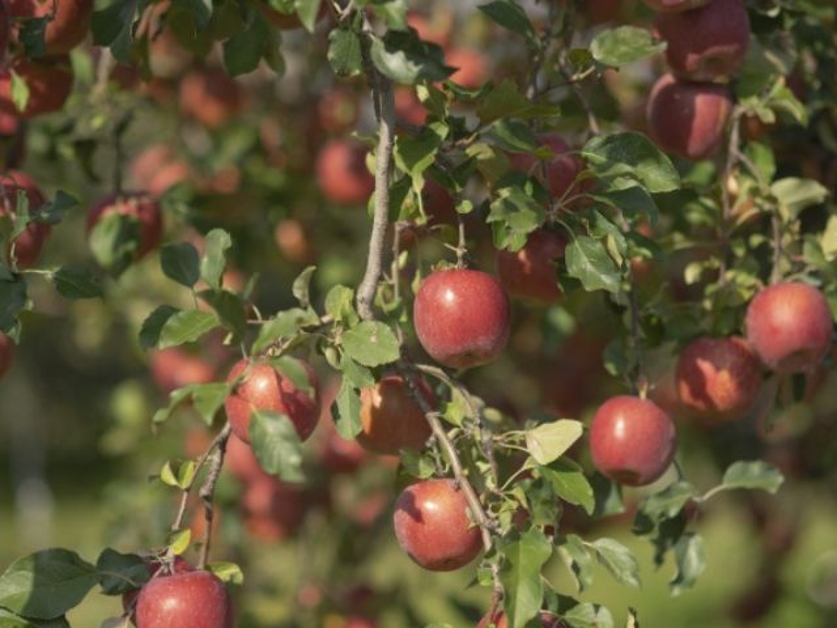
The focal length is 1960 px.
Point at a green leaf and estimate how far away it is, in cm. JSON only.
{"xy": [631, 161], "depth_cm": 163.2}
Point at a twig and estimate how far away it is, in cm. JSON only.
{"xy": [211, 491], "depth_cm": 156.3}
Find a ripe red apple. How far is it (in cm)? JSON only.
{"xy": [462, 317], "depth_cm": 162.3}
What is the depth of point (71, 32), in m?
1.79
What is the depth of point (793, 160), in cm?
211.5
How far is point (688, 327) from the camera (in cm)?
187.2
